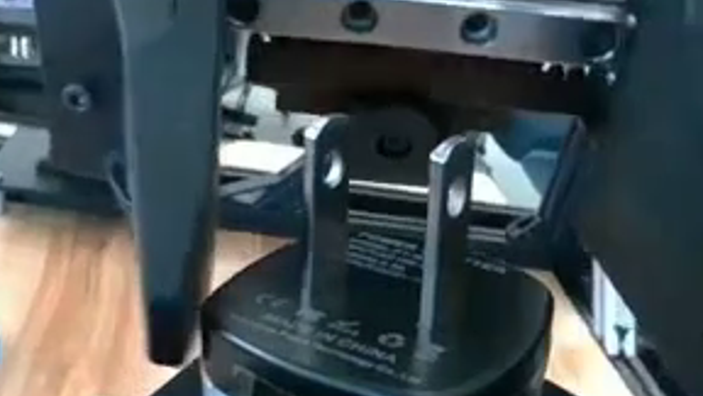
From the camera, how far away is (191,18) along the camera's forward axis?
9.9 centimetres

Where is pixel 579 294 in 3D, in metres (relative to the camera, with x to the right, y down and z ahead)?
(0.170, 0.073, 0.608)

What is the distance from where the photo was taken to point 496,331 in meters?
0.079

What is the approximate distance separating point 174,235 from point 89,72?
0.064 metres

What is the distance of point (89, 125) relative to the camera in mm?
137

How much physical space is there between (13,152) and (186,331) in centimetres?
54.5

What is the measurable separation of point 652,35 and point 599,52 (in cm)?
2.5

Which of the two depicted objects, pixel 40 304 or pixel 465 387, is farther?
pixel 40 304

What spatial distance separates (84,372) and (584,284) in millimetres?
380

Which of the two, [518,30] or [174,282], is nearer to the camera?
[174,282]

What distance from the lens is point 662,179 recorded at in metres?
0.103

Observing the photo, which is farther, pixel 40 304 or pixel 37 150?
pixel 37 150

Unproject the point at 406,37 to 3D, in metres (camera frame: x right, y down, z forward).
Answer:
(0.009, -0.027, 0.138)

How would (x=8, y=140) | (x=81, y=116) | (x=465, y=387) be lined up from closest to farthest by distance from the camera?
(x=465, y=387) → (x=81, y=116) → (x=8, y=140)

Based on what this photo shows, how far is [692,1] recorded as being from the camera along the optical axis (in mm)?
111

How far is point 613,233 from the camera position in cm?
11.7

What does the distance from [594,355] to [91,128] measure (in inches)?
18.35

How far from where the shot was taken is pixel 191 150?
0.086m

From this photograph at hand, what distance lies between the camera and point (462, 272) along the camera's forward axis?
0.269 feet

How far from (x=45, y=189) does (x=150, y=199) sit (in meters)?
0.504

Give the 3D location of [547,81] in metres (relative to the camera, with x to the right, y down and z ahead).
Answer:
(0.035, -0.020, 0.148)

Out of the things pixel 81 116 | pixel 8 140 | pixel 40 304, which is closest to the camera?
pixel 81 116

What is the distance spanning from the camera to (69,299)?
462 millimetres
